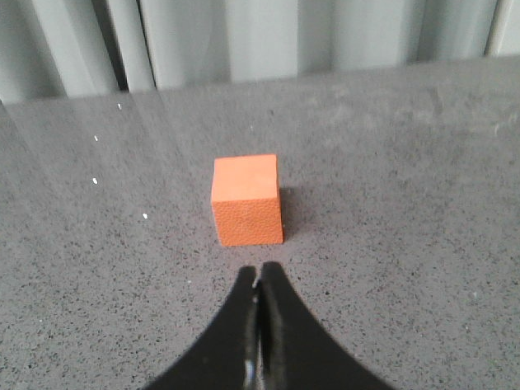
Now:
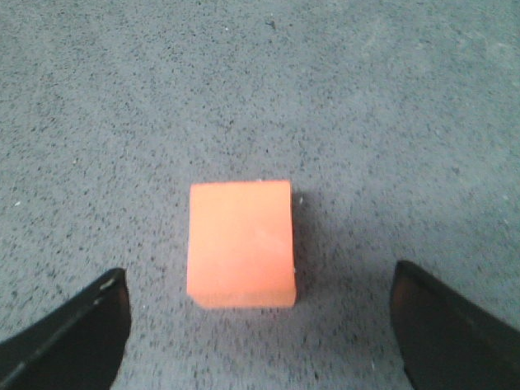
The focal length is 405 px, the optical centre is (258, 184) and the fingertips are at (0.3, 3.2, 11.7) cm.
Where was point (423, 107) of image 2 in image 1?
[372, 144]
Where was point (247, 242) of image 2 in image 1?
[248, 179]
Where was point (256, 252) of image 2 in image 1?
[254, 183]
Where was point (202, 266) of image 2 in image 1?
[220, 190]
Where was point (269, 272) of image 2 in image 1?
[261, 191]
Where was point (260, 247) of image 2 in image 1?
[256, 181]
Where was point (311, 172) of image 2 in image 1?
[296, 177]
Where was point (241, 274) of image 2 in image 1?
[244, 192]
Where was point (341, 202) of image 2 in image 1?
[317, 191]
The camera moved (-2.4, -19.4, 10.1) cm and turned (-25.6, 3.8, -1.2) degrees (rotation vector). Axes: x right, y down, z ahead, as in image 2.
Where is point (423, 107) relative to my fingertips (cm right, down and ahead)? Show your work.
Match in image 1: (372, 144)
Lens distortion: small
Corrected for the turn = (372, 144) rotated by (25.6, -3.8, 1.2) degrees = (362, -56)
Parallax in y = -56 − 107 = -163 px
Pixels from centre = -56 − 184 = -240 px
Depth = (focal length × move down − pixels from centre × move ahead) ÷ parallax = (405 × (-19.4) − (-240) × 10.1) ÷ (-163) = (-7857 − (-2424)) ÷ (-163) = -5433 ÷ (-163) = 33.3 cm
Right of the camera = (x − centre x) × depth ÷ focal length = (423 − 258) × 33.3 ÷ 405 = 13.6 cm
Down from the camera = (y − centre y) × depth ÷ focal length = (107 − 184) × 33.3 ÷ 405 = -6.3 cm
Offset = (right, down, depth) − fingertips = (13.6, -6.3, 33.3) − (0.3, 3.2, 11.7) = (13.3, -9.5, 21.6) cm
Would the fingertips close on that exact spot? no
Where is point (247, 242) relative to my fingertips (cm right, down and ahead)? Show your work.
Match in image 1: (248, 179)
Lens distortion: small
Corrected for the turn = (248, 179) rotated by (25.6, -3.8, 1.2) degrees = (220, -17)
Parallax in y = -17 − 242 = -259 px
Pixels from centre = -17 − 184 = -201 px
Depth = (focal length × move down − pixels from centre × move ahead) ÷ parallax = (405 × (-19.4) − (-201) × 10.1) ÷ (-259) = (-7857 − (-2030.1)) ÷ (-259) = -5826.9 ÷ (-259) = 22.5 cm
Right of the camera = (x − centre x) × depth ÷ focal length = (247 − 258) × 22.5 ÷ 405 = -0.6 cm
Down from the camera = (y − centre y) × depth ÷ focal length = (242 − 184) × 22.5 ÷ 405 = 3.2 cm
Offset = (right, down, depth) − fingertips = (-0.6, 3.2, 22.5) − (0.3, 3.2, 11.7) = (-0.9, 0.0, 10.8) cm
Would the fingertips close on that exact spot? no
